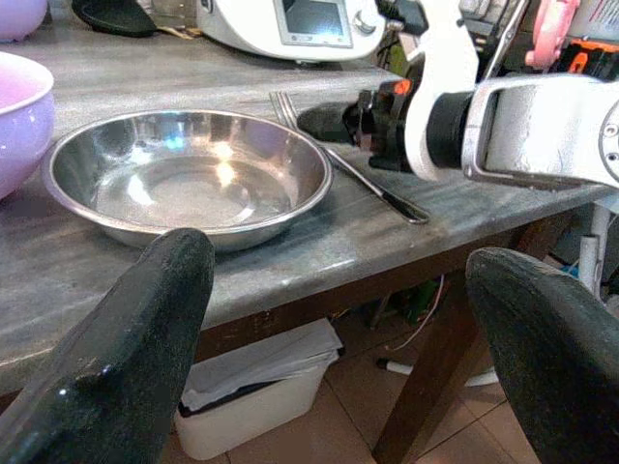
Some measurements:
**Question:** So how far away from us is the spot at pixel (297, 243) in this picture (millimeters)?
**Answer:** 224

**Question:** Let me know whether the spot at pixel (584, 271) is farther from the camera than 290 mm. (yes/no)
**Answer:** Yes.

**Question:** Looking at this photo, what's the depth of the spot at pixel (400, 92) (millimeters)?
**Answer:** 231

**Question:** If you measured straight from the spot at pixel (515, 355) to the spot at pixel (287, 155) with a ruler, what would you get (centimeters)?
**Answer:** 21.9

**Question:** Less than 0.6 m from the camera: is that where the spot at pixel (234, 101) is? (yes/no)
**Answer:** Yes.

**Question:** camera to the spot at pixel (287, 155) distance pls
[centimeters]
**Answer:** 27.6

